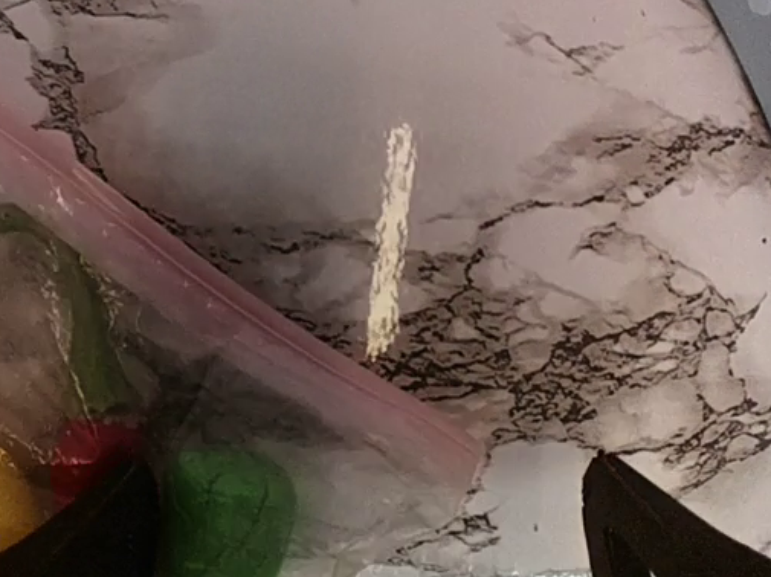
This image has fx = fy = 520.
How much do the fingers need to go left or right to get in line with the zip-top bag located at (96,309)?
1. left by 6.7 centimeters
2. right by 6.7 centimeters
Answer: 1. left by 6.7 centimeters
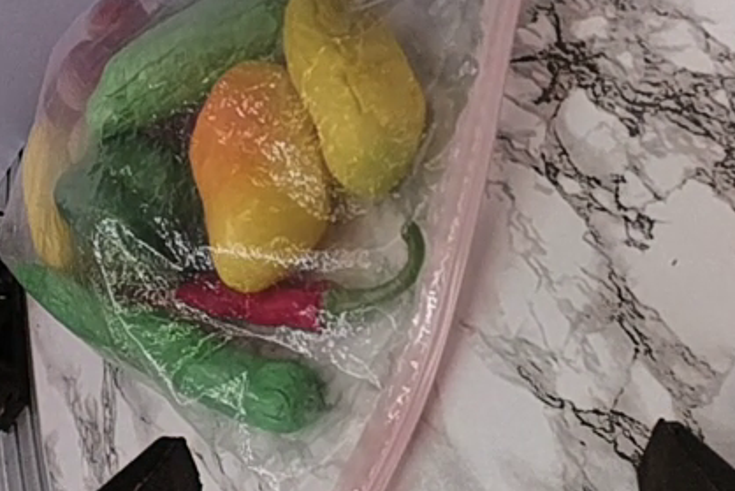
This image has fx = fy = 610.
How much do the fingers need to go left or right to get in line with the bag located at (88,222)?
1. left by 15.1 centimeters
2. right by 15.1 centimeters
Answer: 1. left by 15.1 centimeters
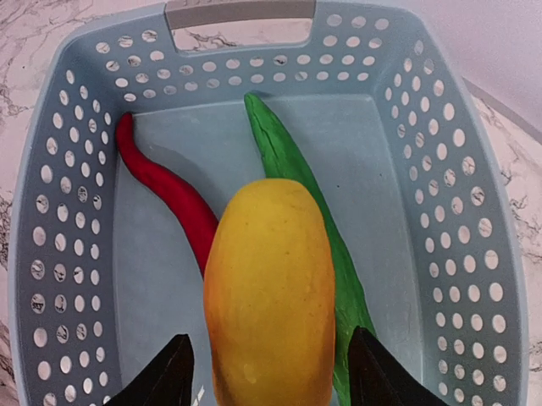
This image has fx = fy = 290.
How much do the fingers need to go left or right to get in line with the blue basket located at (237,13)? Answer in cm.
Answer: Left by 1.6 centimeters
